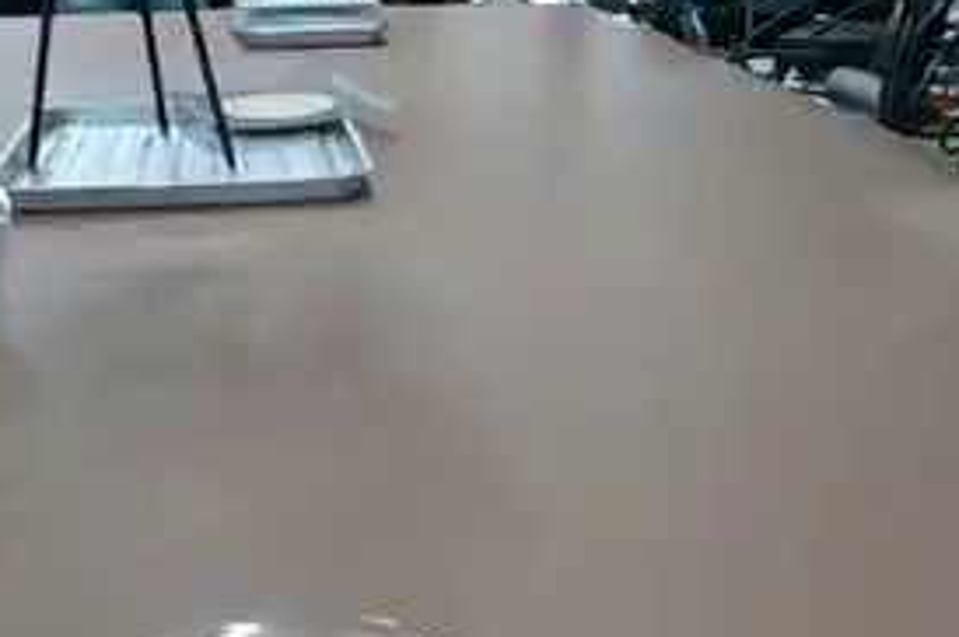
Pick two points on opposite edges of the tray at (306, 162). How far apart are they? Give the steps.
Physical span ≈ 20.1 cm
Edge pixels: (4, 158), (365, 149)
Span in pixels = √((365 - 4)² + (158 - 149)²) = 361 px
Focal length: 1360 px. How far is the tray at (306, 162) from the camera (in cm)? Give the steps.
Depth = focal length × physical span / span in pixels = 1360 × 20.1 / 361 = 75.7 cm
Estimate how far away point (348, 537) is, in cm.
35.1
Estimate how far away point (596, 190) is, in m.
0.72
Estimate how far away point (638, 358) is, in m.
0.48
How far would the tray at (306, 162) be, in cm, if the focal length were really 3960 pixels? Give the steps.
Depth = focal length × physical span / span in pixels = 3960 × 20.1 / 361 = 220.5 cm
